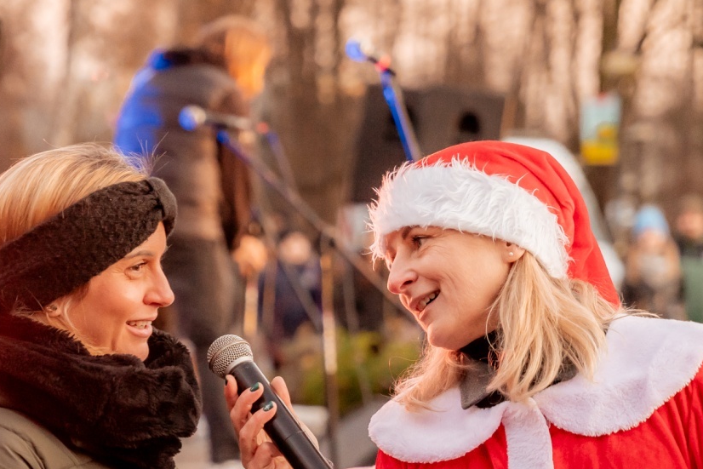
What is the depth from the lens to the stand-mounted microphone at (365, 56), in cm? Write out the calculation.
Opposite edges: (345, 45), (390, 67)
Actual span parallel to the image plane ≈ 25.6 cm
Span in the image = √((390 − 345)² + (67 − 45)²) = 50 px
Focal length ≈ 1200 px
Depth = focal length × actual span / span in the image = 1200 × 25.6 / 50 = 614.4 cm
